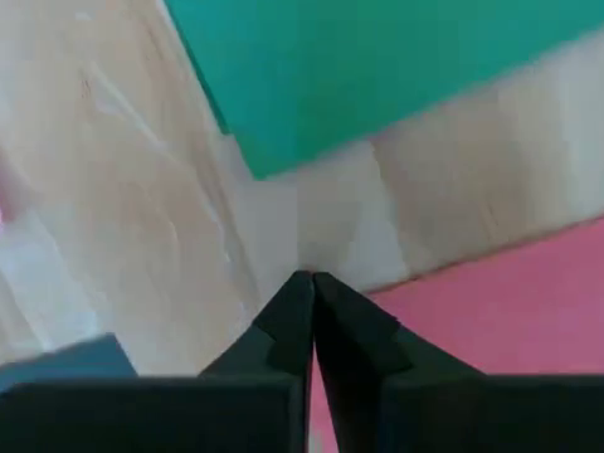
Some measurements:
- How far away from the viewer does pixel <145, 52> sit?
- 95 mm.
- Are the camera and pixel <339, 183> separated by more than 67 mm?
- Yes.
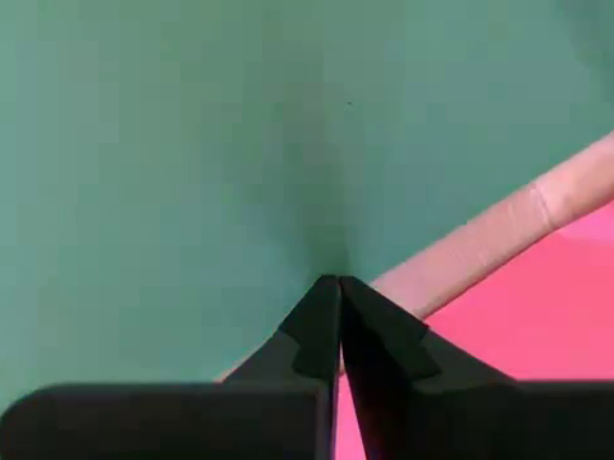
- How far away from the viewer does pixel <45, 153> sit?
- 102 mm.
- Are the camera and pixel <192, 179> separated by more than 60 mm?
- Yes.
